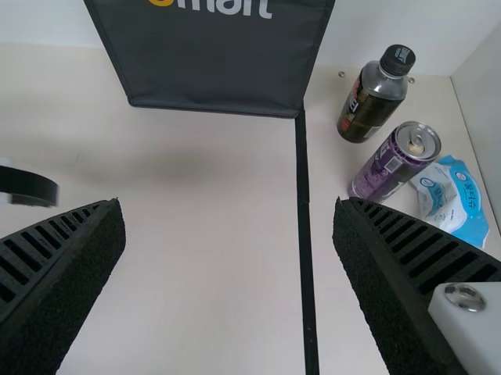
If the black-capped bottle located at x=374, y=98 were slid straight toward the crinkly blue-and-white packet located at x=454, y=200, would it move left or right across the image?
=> Right.
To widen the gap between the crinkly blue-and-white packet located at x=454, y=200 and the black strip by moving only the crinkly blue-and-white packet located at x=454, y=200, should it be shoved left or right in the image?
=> Right.
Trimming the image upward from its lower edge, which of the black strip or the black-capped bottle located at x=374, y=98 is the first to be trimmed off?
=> The black strip.
